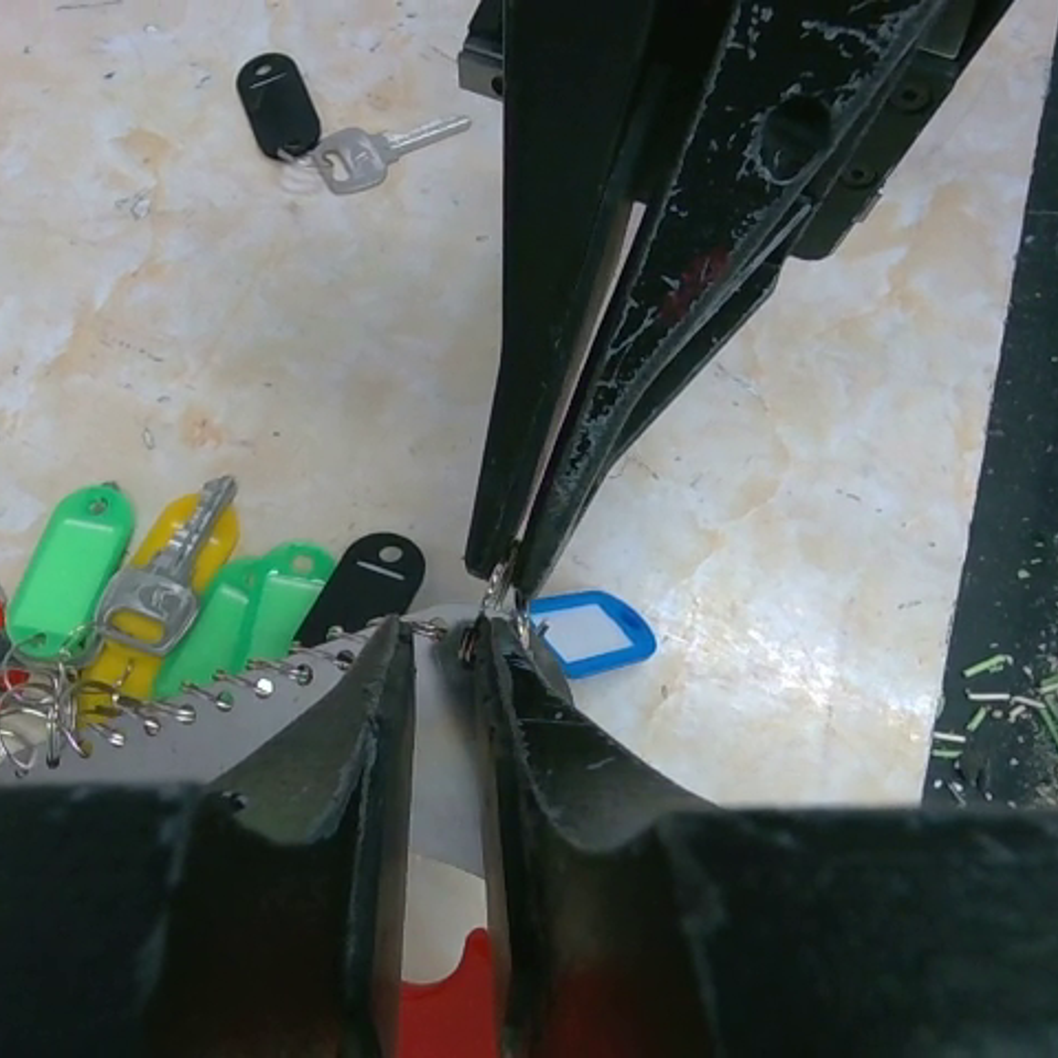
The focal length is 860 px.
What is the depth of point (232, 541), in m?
0.23
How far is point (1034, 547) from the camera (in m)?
0.24
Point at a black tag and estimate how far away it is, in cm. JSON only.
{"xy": [270, 87], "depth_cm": 29.1}
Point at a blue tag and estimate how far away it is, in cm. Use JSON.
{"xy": [594, 633], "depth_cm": 21.2}
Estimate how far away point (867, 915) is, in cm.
3.1
